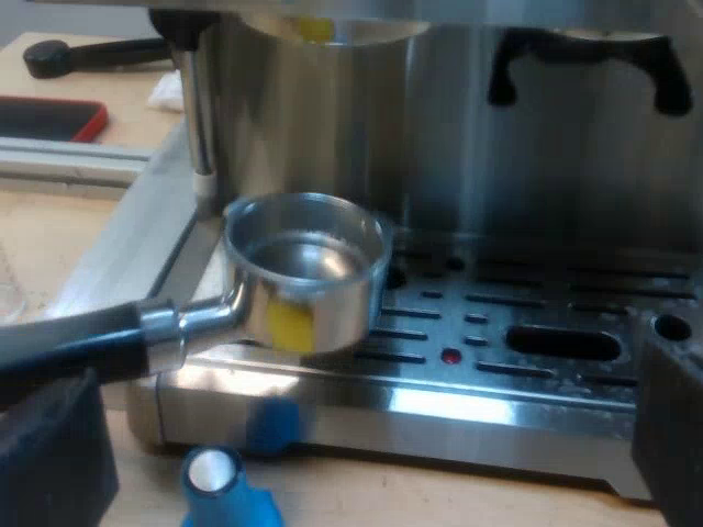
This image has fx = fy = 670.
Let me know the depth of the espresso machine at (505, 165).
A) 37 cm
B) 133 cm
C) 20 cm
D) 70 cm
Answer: A
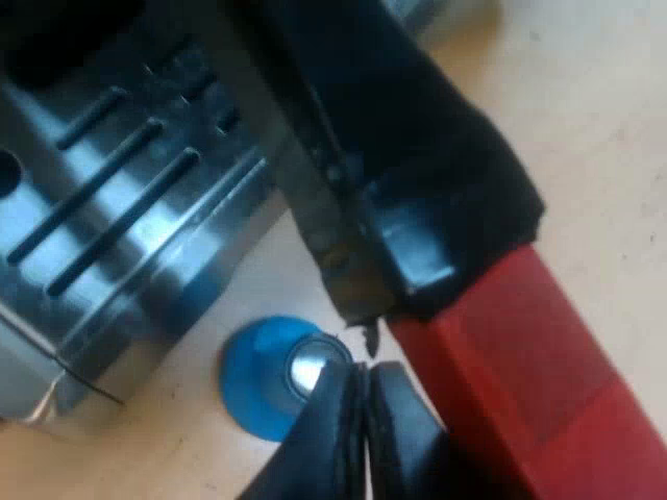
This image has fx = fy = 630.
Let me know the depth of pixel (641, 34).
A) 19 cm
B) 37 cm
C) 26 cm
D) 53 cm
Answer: B
